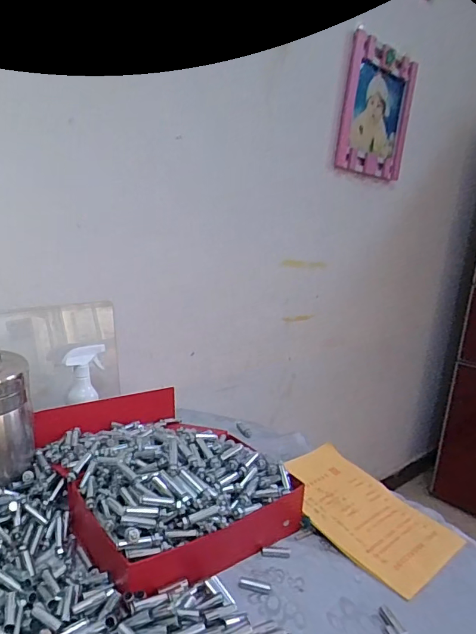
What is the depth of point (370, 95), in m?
1.336
